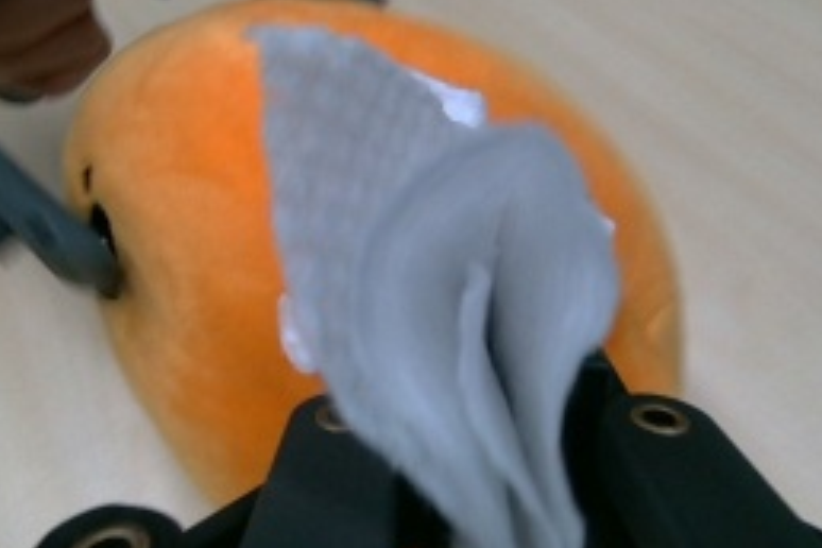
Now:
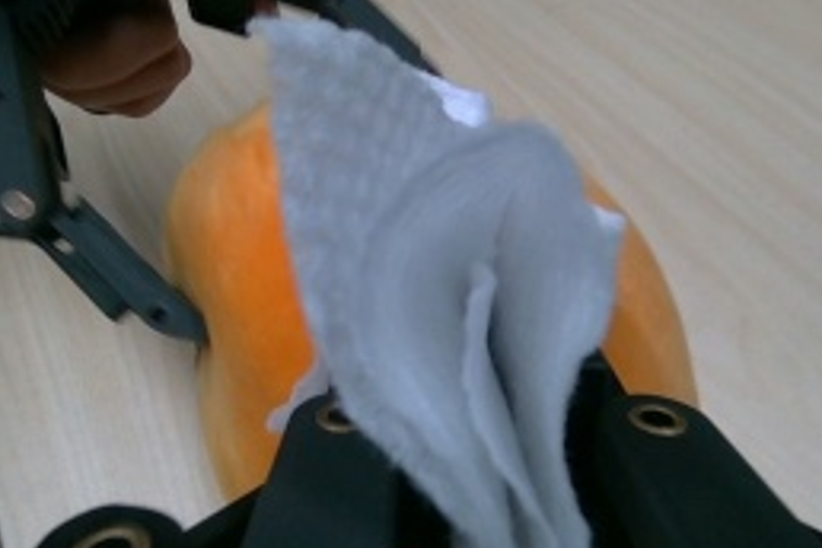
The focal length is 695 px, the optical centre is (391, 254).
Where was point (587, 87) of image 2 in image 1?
[557, 41]
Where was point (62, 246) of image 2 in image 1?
moved
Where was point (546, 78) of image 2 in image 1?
[512, 34]
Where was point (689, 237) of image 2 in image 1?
[675, 194]
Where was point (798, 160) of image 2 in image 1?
[790, 105]
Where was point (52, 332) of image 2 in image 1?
out of view
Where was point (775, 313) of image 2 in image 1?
[775, 272]
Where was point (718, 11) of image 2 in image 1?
out of view
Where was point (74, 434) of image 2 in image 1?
out of view
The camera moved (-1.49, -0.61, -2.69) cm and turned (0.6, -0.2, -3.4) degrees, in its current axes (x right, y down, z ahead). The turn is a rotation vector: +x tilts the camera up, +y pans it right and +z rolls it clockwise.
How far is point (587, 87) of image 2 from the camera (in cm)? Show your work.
Same point in image 1: (557, 41)
Lens distortion: small
Corrected for the turn = (557, 41) rotated by (-0.6, 0.2, 3.4) degrees = (571, 59)
Disparity in y = 59 - 87 = -28 px
Pixels from centre = 59 - 254 = -195 px
Depth = (focal length × move down - pixels from centre × move ahead) / disparity = (695 × (-0.61) - (-195) × (-2.69)) / (-28) = (-423.95 - 524.55) / (-28) = -948.5 / (-28) = 33.9 cm
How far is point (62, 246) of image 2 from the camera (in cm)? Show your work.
Same point in image 1: it moved, so can't triangulate
Estimated depth ≈ 15.6 cm
